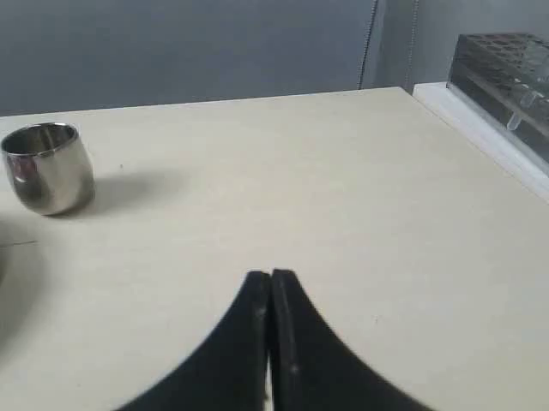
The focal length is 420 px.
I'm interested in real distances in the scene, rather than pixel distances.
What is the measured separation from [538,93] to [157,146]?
1.527 feet

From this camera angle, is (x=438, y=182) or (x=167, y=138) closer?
(x=438, y=182)

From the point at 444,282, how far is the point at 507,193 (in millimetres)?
171

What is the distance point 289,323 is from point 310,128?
1.715 ft

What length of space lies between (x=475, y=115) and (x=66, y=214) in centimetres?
54.3

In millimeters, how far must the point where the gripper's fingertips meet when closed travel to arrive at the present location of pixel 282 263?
259

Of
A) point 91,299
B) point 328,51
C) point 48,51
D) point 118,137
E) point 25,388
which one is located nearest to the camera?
point 25,388

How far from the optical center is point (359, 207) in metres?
0.44

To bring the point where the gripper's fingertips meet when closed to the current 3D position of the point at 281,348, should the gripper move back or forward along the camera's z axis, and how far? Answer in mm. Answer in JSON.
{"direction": "back", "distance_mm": 39}

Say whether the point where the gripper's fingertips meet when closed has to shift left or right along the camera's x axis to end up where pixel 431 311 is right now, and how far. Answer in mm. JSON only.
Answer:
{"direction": "right", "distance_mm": 126}

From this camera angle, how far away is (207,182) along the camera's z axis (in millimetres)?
479

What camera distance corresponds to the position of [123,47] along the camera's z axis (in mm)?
859

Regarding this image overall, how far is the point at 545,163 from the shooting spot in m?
0.49

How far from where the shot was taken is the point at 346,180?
0.49 metres

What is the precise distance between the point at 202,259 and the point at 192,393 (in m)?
0.32

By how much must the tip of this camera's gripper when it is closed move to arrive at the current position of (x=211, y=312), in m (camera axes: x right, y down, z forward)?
(-0.047, 0.067, 0.211)

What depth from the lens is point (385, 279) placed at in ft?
1.19

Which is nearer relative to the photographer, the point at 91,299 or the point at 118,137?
the point at 91,299

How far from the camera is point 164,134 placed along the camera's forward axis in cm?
57.2

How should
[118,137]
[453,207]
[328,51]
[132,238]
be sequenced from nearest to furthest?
[132,238]
[453,207]
[118,137]
[328,51]

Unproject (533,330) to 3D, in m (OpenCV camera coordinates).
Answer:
(0.197, 0.109, 0.321)

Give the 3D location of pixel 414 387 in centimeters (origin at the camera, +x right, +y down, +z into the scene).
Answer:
(9.4, 13.3, 28.3)

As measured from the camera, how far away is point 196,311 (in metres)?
0.33

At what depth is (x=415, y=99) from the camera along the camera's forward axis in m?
0.68

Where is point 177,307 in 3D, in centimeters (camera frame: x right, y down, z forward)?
(-7.6, 9.6, 33.6)

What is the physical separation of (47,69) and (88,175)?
54.0cm

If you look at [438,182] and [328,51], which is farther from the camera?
[328,51]
